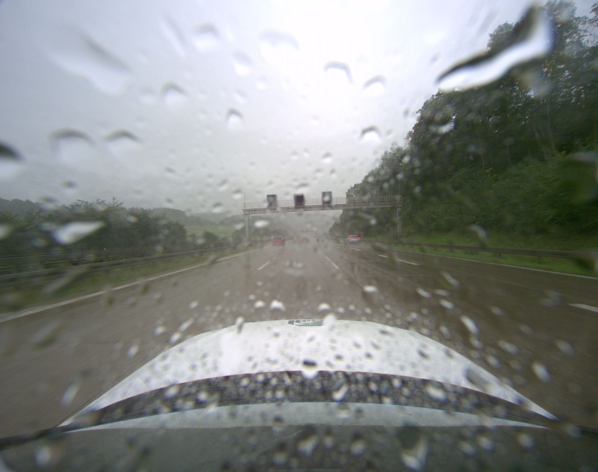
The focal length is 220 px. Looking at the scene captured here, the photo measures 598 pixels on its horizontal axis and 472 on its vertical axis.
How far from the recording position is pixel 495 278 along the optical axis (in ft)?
24.3

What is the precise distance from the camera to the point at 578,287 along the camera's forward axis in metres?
5.91

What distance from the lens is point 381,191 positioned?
56571mm

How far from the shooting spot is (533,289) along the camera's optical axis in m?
6.03

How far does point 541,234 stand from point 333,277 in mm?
15588

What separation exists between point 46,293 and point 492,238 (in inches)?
969

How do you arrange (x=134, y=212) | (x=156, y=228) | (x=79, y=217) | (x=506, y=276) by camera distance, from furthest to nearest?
1. (x=156, y=228)
2. (x=134, y=212)
3. (x=79, y=217)
4. (x=506, y=276)

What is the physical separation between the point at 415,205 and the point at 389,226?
5.67 metres

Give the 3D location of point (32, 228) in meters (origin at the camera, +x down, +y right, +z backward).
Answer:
(-0.69, -31.37, -25.89)

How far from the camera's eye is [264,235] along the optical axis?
111 feet

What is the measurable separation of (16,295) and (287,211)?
29030mm

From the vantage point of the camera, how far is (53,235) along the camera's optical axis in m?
28.3

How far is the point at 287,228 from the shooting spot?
3420cm

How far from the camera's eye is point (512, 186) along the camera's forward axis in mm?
16434

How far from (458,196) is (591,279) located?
18.7 m

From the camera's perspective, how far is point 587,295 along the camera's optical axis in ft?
17.5

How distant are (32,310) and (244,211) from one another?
2908 centimetres

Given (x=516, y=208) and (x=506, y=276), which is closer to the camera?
(x=506, y=276)

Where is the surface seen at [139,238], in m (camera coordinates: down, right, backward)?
(0.69, -31.22, -42.53)

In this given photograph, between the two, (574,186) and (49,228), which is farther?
(49,228)

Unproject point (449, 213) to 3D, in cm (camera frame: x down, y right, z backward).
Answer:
(-220, 1568, -2398)

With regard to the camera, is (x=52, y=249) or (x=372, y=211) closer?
(x=52, y=249)

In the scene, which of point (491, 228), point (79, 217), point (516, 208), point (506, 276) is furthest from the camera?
point (79, 217)
